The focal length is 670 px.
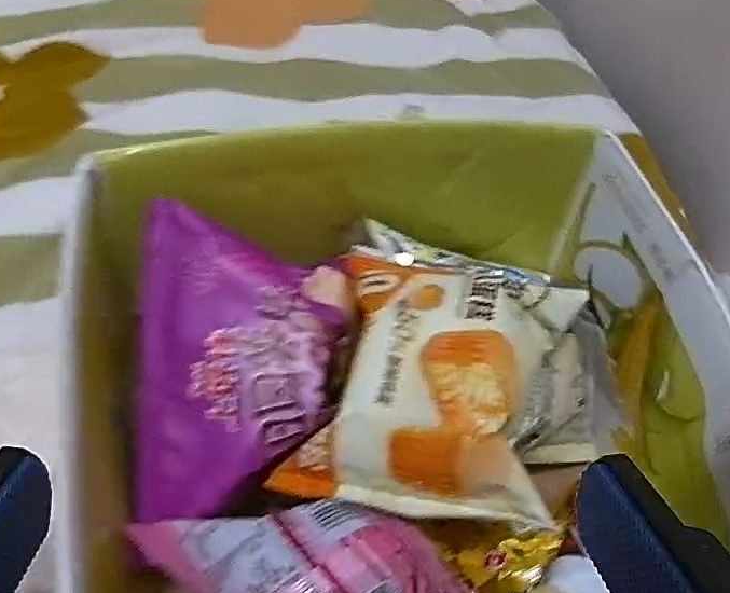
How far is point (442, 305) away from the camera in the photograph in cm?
25.8

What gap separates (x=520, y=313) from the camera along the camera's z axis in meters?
0.265

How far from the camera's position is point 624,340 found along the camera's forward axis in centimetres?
32.4

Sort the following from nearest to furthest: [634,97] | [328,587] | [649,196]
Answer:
[328,587], [649,196], [634,97]

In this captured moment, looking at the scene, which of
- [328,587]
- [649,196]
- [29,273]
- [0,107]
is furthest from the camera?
[0,107]

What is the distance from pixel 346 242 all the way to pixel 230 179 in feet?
0.240

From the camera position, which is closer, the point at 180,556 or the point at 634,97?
the point at 180,556

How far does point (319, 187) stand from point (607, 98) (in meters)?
0.726

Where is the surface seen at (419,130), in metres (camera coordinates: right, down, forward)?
(0.026, -0.077, 0.303)

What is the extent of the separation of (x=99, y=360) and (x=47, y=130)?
529 millimetres

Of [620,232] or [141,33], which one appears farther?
[141,33]

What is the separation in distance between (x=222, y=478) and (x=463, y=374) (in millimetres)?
99

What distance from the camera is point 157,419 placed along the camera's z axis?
253mm

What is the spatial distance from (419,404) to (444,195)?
0.133 meters

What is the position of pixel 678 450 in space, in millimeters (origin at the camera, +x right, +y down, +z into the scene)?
(149, 73, 284)

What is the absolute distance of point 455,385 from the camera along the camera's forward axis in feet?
0.785

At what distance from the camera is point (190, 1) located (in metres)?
0.809

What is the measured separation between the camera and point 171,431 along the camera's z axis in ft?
0.824

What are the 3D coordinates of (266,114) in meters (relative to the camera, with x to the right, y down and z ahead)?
(-0.112, -0.211, 0.745)

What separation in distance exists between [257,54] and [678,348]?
2.210 feet

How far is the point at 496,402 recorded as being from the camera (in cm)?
23.5

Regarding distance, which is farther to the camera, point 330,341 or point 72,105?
point 72,105

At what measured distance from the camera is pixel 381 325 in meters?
0.256
